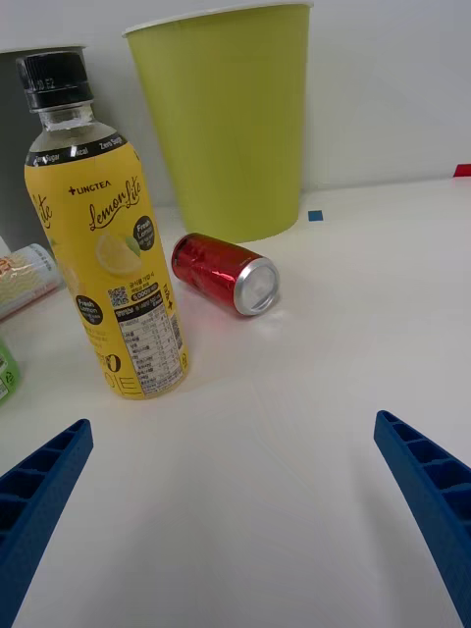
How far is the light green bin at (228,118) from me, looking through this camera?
390 mm.
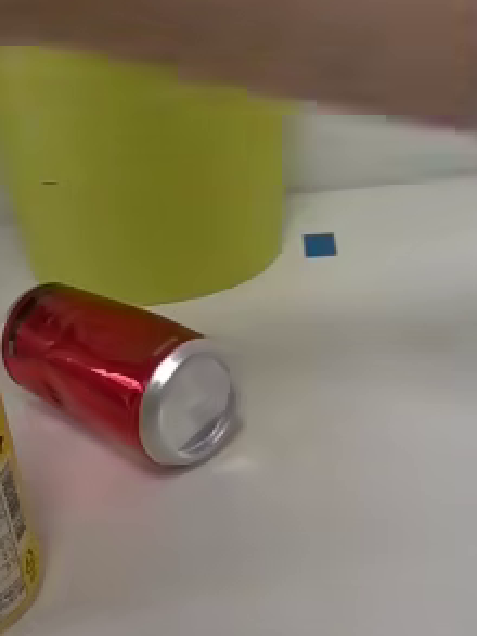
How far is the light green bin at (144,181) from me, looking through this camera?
452 mm.
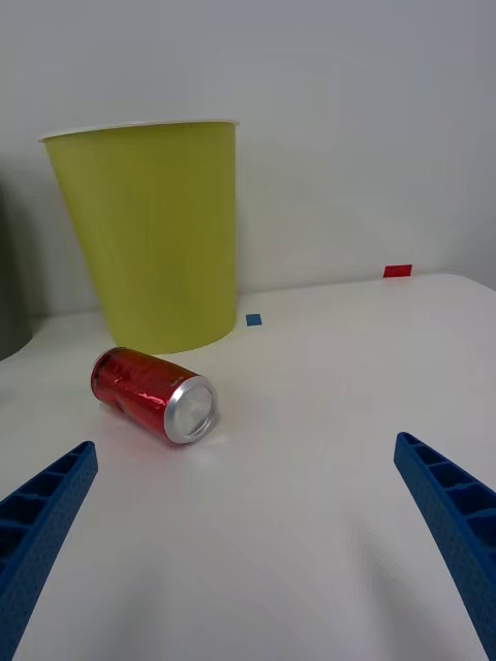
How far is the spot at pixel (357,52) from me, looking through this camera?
499 mm.
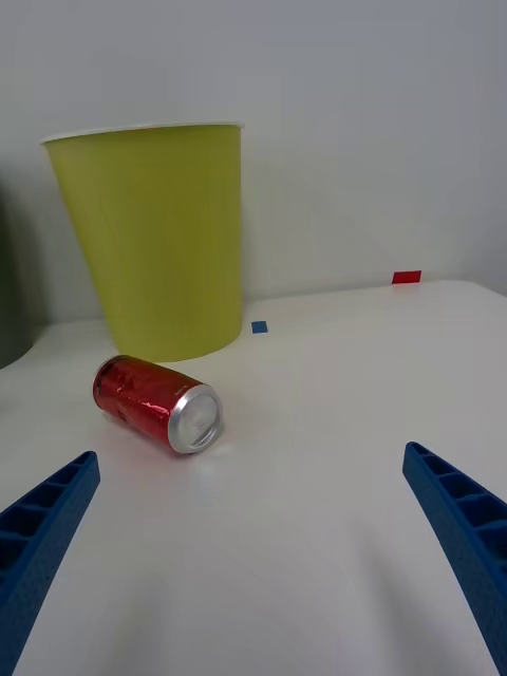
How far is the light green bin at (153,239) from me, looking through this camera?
391 mm.
